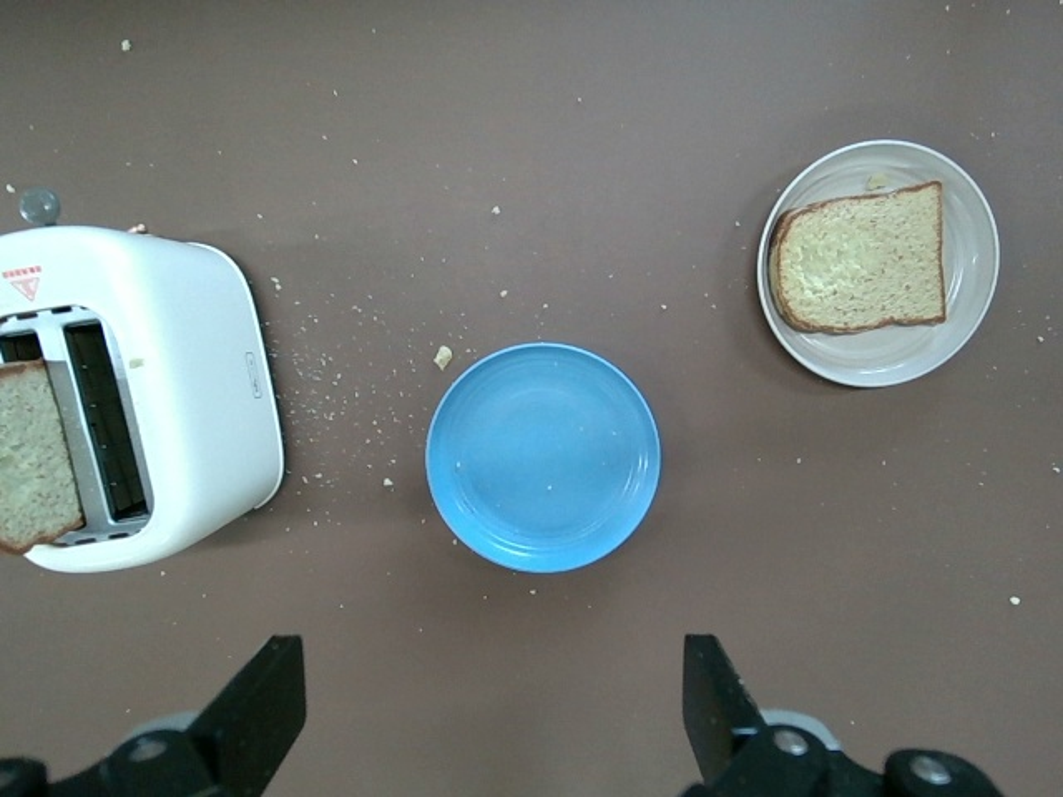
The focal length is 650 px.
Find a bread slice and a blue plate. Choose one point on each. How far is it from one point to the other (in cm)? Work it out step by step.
Bread slice: pixel (854, 261), depth ≈ 52.1 cm
Blue plate: pixel (543, 444), depth ≈ 55.9 cm
Gap in the image plane ≈ 29.4 cm
Depth gap = 55.9 - 52.1 = 3.8 cm
Straight-line distance = √(gap in the image plane² + depth gap²) = √(29.4² + 3.8²) = 29.6 cm
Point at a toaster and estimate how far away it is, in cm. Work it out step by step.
Pixel: (142, 322)
Opposite edges: (119, 231), (161, 557)
Size in pixels = √((161 - 119)² + (557 - 231)²) = 329 px
Real size ≈ 21.0 cm
Distance from the camera = focal length · real size / size in pixels = 650 · 21.0 / 329 = 41.5 cm
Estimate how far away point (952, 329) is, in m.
0.53
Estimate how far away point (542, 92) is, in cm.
52.7
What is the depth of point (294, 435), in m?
0.56
